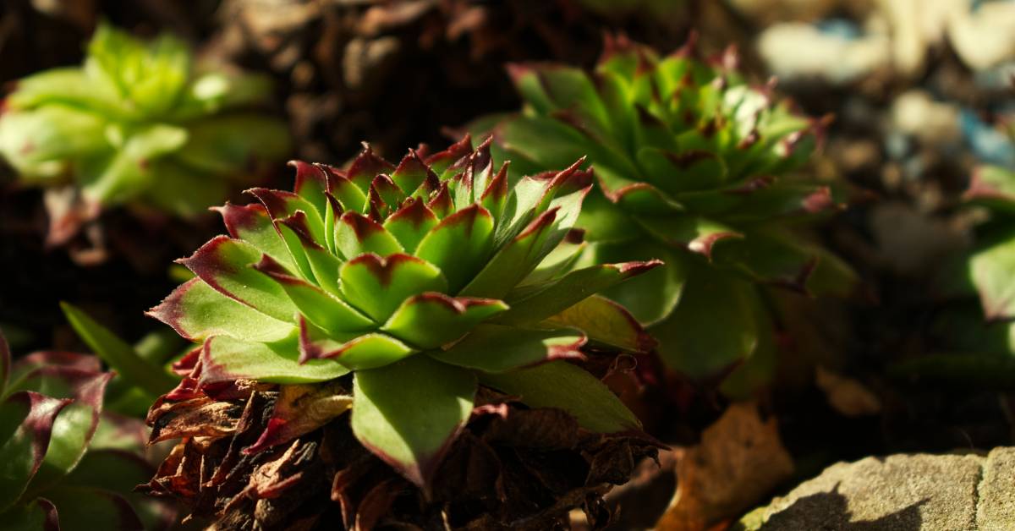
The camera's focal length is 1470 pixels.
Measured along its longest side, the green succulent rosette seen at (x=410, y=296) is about 3.0 inches.
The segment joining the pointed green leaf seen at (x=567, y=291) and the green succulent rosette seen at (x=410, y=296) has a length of 1.1 inches.
